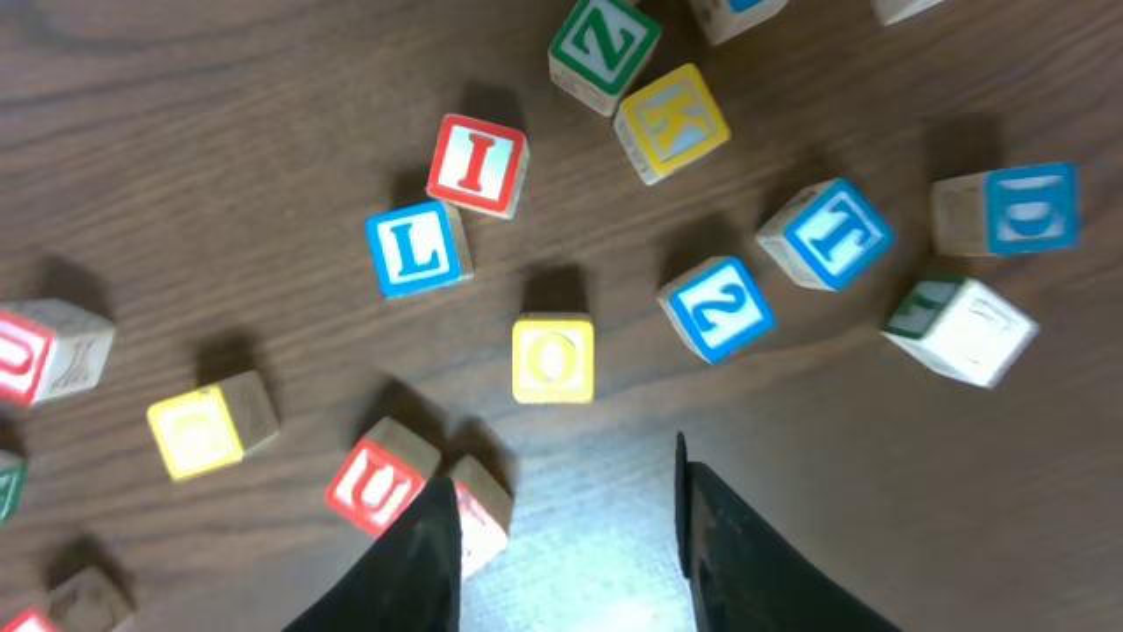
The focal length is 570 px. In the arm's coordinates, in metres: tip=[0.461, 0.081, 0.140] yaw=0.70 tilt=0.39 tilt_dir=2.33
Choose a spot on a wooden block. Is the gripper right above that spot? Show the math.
Wooden block: pixel (57, 339)
Going straight down, the gripper lands at: (564, 394)
Error right in the image: about -0.192 m
Error up in the image: about 0.018 m
Image right, in the arm's axes = (cos(yaw), sin(yaw)) = (cos(0.70), sin(0.70)) = (0.765, 0.644)
Image up, in the arm's axes = (-sin(yaw), cos(yaw)) = (-0.644, 0.765)
Move = error right * image right + error up * image up = -0.192 * (0.765, 0.644) + 0.018 * (-0.644, 0.765) = (-0.158, -0.110) m
Target = tip + move = (0.461, 0.081) + (-0.158, -0.110) = (0.303, -0.029) m
Distance to move = sqrt((-0.158)^2 + (-0.110)^2) = 0.193 m
Lined up (within 0.02 m)? 0.193 >= 0.02, so no
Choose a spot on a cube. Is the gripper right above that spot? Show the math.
Cube: pixel (825, 237)
Going straight down, the gripper lands at: (564, 394)
Error right in the image: about 0.092 m
Error up in the image: about 0.058 m
Image right, in the arm's axes = (cos(yaw), sin(yaw)) = (cos(0.70), sin(0.70)) = (0.765, 0.644)
Image up, in the arm's axes = (-sin(yaw), cos(yaw)) = (-0.644, 0.765)
Move = error right * image right + error up * image up = 0.092 * (0.765, 0.644) + 0.058 * (-0.644, 0.765) = (0.033, 0.104) m
Target = tip + move = (0.461, 0.081) + (0.033, 0.104) = (0.494, 0.185) m
Distance to move = sqrt(0.033^2 + 0.104^2) = 0.109 m
Lined up (within 0.02 m)? 0.109 >= 0.02, so no
